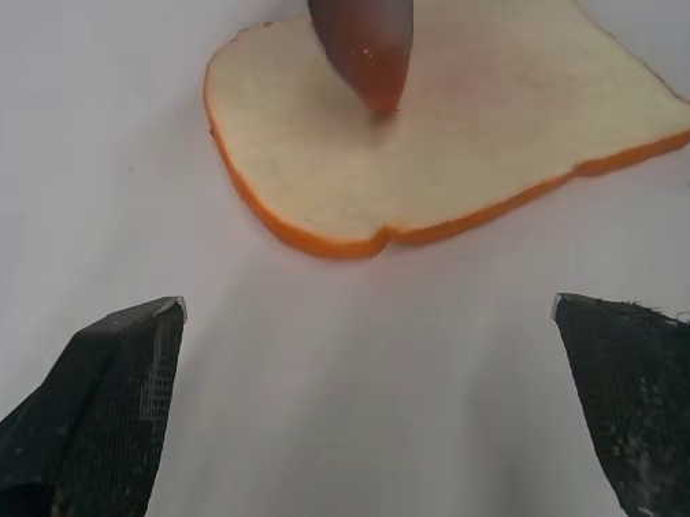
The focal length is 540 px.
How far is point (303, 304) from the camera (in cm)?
15.4
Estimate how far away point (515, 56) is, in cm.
18.2
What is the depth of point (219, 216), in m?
0.169
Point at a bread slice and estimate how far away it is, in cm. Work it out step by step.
Pixel: (463, 114)
Edge pixels: (231, 176), (611, 36)
Size in pixels = √((611 − 231)² + (176 − 36)²) = 405 px
Real size ≈ 13.9 cm
Distance from the camera = focal length × real size ÷ size in pixels = 540 × 13.9 ÷ 405 = 18.5 cm
